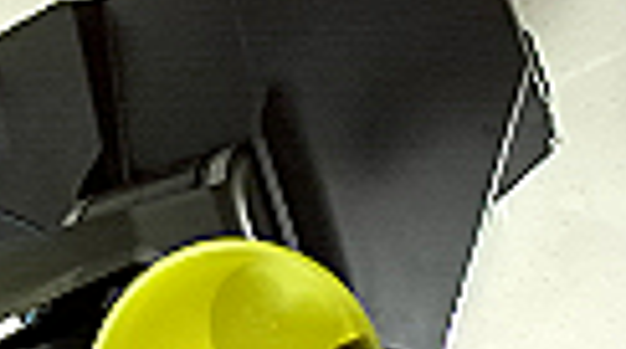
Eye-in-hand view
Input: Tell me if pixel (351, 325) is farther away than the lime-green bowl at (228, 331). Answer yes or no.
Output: No
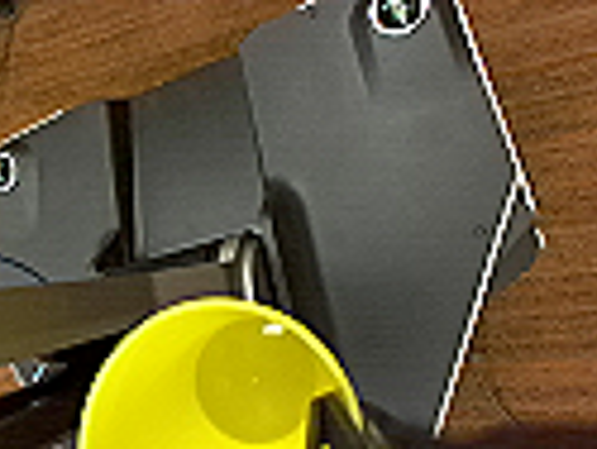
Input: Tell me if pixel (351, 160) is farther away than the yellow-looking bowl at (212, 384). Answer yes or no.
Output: Yes
